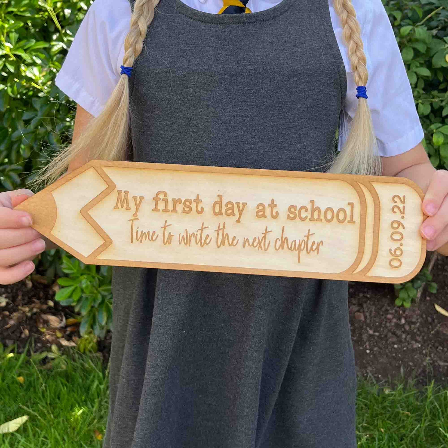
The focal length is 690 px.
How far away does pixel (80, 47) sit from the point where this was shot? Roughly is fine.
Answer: ~632 mm
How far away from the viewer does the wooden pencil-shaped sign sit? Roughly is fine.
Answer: ~552 mm
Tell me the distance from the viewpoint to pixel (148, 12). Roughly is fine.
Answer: ~590 mm
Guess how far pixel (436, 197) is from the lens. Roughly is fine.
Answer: ~547 mm
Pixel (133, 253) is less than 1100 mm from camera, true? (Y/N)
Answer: Y
